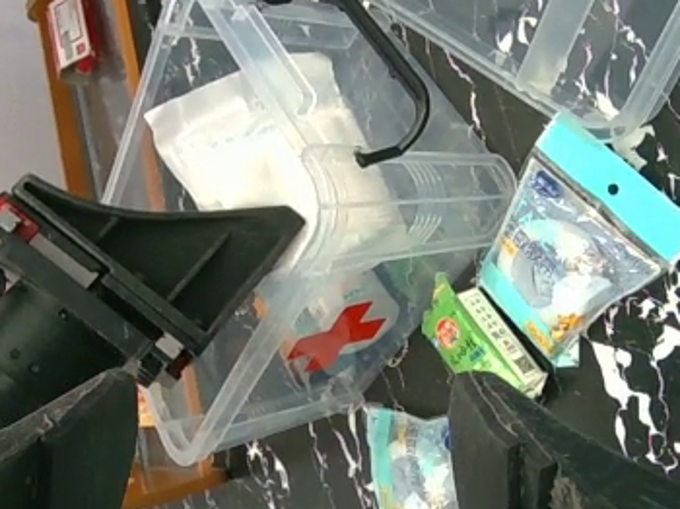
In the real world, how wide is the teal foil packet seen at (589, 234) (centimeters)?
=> 8.8 centimeters
